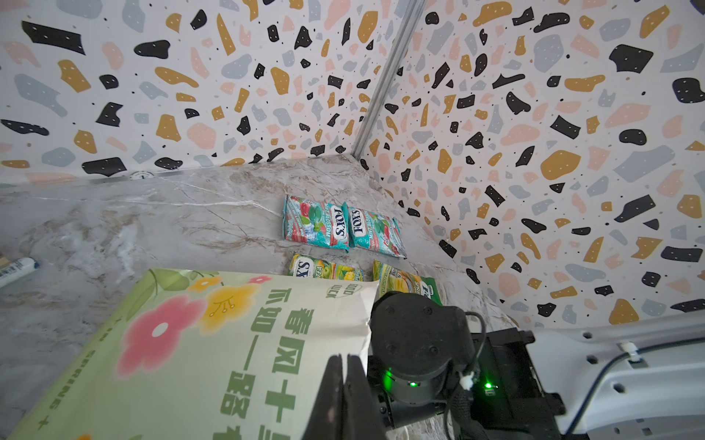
Distance of the spot at pixel (437,196) from camera < 0.3 m?
No.
Which is the more faraway one, the spot at pixel (256,115) or the spot at pixel (485,401)?
spot at pixel (256,115)
Straight-line distance, the spot at pixel (78,103) to the spot at pixel (116,82), in metres? Number only.
0.062
How far is the spot at pixel (78,103) from where the picture was taken, in metres? Number only.
0.384
Work out how far the spot at pixel (437,196) is from the spot at pixel (256,115). Give it in metres. Number only.
0.534
Would the spot at pixel (525,325) be farther from the viewpoint than the spot at pixel (116,82)?
Yes.
Straight-line distance, the spot at pixel (429,135) to the spot at pixel (525,325), in metres? Number only.
0.557
how about the spot at pixel (429,135), is it farther than 1 m from the camera
No.
